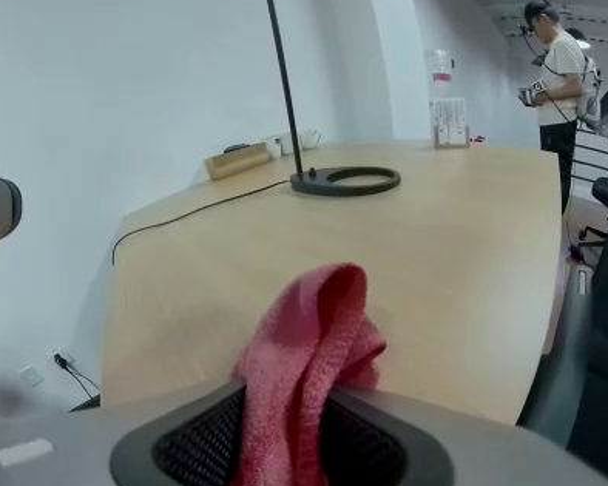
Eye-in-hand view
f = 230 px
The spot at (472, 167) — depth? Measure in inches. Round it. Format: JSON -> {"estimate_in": 16}
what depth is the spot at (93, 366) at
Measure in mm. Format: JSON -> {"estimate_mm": 713}
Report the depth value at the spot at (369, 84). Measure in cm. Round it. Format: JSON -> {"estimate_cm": 112}
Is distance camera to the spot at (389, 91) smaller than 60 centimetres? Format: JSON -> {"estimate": false}
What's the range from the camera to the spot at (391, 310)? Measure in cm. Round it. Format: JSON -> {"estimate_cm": 15}
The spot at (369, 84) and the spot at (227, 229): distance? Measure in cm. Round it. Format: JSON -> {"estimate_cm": 123}
